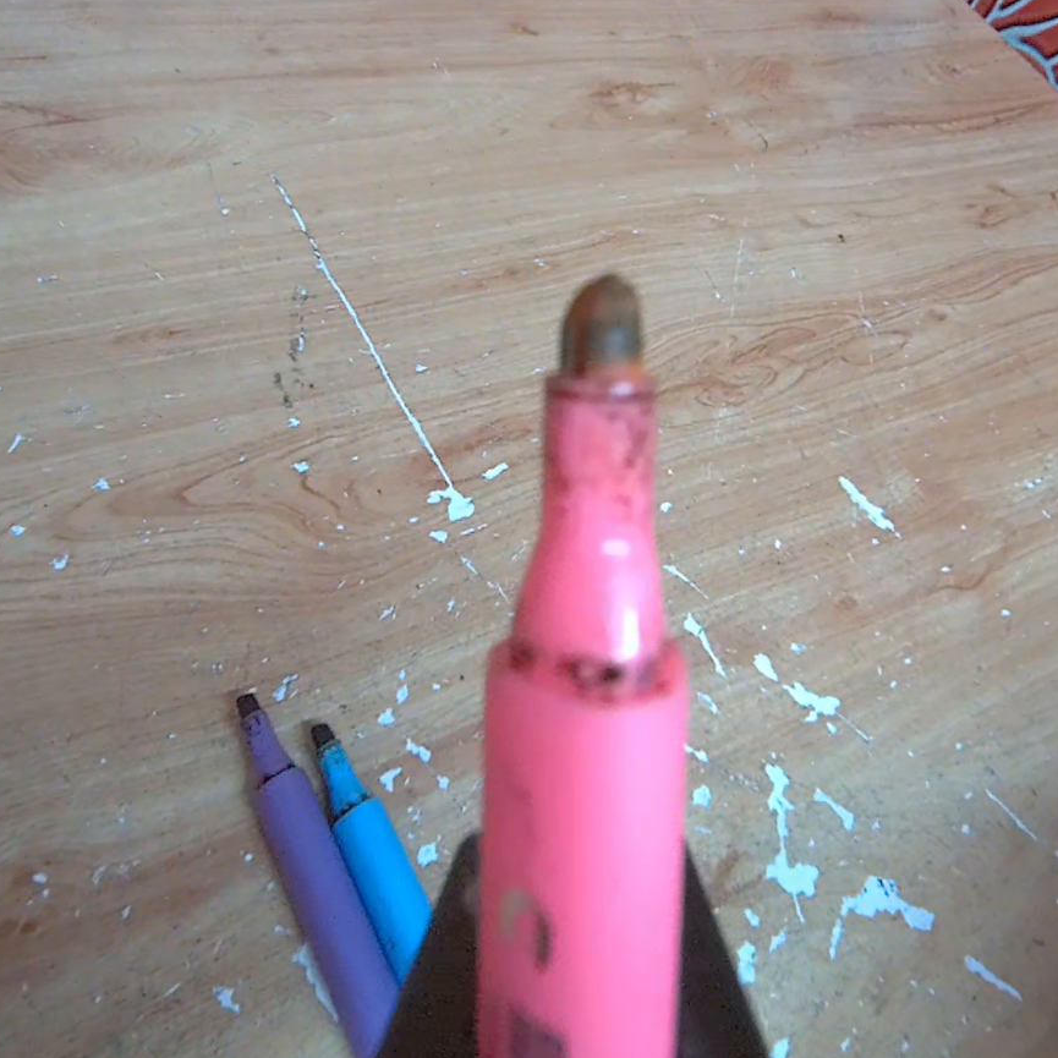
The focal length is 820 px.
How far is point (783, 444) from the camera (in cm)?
35.8
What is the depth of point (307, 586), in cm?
27.5
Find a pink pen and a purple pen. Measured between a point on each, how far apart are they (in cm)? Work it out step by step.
Pink pen: pixel (586, 676), depth ≈ 5.6 cm
Purple pen: pixel (325, 902), depth ≈ 21.9 cm
Gap in the image plane ≈ 12.3 cm
Depth gap = 21.9 - 5.6 = 16.3 cm
Straight-line distance = sqrt(gap in the image plane^2 + depth gap^2) = sqrt(12.3^2 + 16.3^2) = 20.4 cm
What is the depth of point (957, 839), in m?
0.278
